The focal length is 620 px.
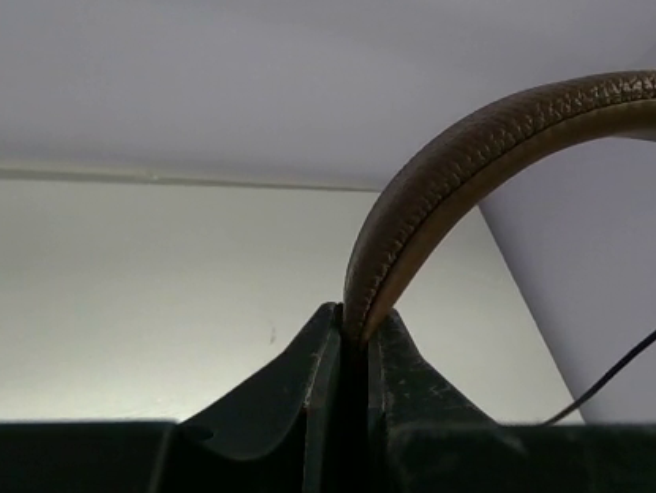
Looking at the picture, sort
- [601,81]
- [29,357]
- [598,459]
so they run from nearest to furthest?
1. [598,459]
2. [601,81]
3. [29,357]

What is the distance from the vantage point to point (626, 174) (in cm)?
81.1

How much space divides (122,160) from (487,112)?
1.912 ft

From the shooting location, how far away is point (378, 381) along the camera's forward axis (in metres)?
0.10

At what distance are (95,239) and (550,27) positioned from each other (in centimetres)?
53.8

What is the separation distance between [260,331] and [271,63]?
0.879 ft

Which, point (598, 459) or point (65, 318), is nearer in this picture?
point (598, 459)

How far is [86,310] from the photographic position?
0.57 metres

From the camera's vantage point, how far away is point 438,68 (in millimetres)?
683

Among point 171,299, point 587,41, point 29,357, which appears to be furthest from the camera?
point 587,41

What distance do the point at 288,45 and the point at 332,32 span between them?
0.04 metres

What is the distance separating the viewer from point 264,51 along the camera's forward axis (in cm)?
57.7

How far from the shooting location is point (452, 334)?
808mm

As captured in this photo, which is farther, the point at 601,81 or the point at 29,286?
the point at 29,286

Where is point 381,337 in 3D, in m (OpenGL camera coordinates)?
(0.010, -0.017, -0.118)

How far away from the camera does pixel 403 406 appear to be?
3.32 inches

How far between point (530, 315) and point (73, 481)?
3.136 ft

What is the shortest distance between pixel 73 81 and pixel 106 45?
48 millimetres

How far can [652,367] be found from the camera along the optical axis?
2.576 feet

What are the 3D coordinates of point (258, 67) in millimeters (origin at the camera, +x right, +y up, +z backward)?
(-65, 169, -592)

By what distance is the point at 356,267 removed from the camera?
12.5 cm

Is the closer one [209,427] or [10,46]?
[209,427]

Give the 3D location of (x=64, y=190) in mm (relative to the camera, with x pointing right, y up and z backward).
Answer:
(-254, 54, -619)
